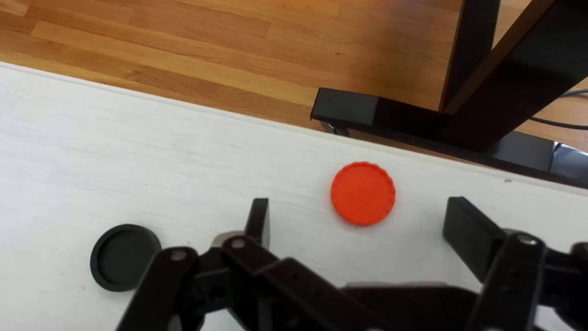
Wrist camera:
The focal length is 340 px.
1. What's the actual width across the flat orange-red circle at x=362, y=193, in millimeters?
I'd estimate 32 millimeters.
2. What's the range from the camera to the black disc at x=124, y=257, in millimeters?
Maybe 160 millimeters.
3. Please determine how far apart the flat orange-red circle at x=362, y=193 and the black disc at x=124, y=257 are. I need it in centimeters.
It's about 11.8 centimeters.
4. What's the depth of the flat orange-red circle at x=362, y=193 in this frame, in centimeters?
Maybe 16.6 centimeters.
